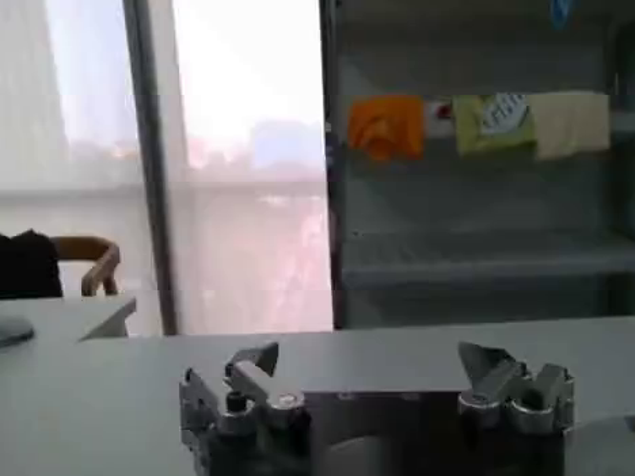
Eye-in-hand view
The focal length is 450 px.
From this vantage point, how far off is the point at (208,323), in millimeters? approximately 1850 mm
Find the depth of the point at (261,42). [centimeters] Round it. approximately 162 cm
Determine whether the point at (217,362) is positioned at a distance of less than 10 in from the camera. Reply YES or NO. NO
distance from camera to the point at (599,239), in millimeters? approximately 1310 mm
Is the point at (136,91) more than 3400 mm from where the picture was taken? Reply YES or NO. NO
